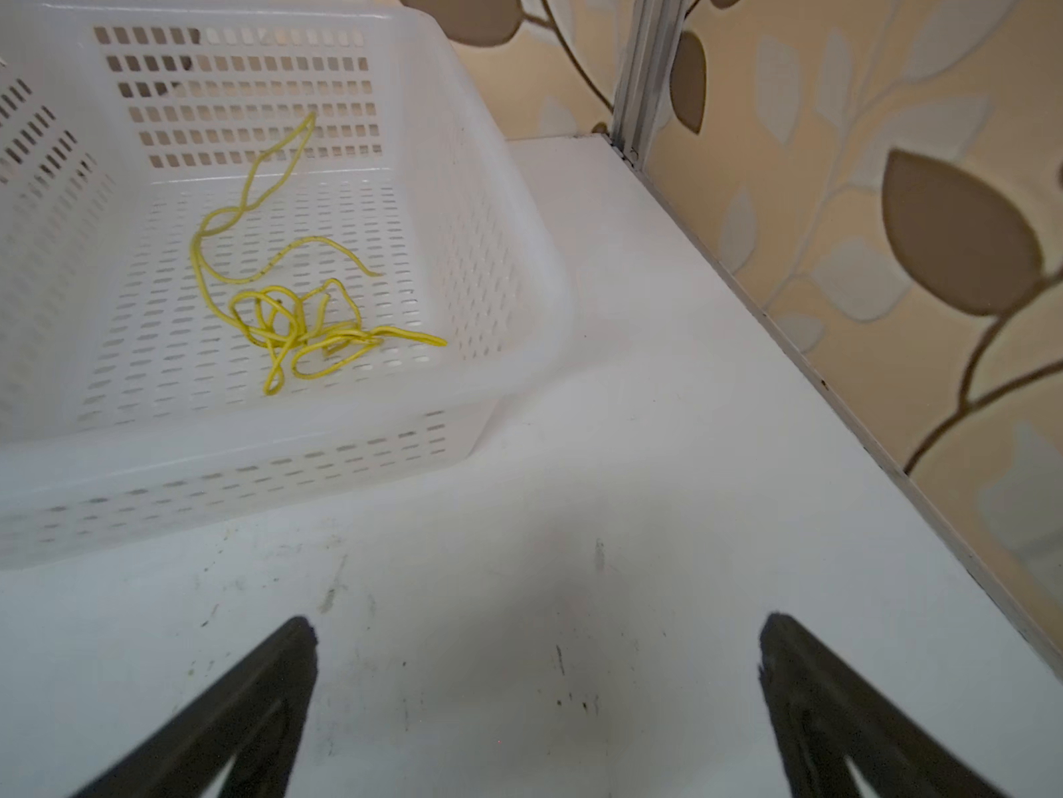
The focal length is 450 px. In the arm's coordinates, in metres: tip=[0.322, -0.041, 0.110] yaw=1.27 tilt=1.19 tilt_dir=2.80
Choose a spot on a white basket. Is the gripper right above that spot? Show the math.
White basket: at (42, 251)
Spot straight below the gripper: (513, 714)
Gap right in the picture ≈ -0.255 m
Gap up in the picture ≈ 0.184 m
Picture right, in the arm's axes = (cos(yaw), sin(yaw)) = (cos(1.27), sin(1.27)) = (0.296, 0.955)
Picture up, in the arm's axes = (-sin(yaw), cos(yaw)) = (-0.955, 0.296)
Move = gap right × picture right + gap up × picture up = -0.255 × (0.296, 0.955) + 0.184 × (-0.955, 0.296) = (-0.251, -0.189) m
Goal = tip + move = (0.322, -0.041) + (-0.251, -0.189) = (0.071, -0.230) m
Length of the move = √((-0.251)² + (-0.189)²) = 0.314 m
Lined up (within 0.02 m)? 0.314 ≥ 0.02, so no
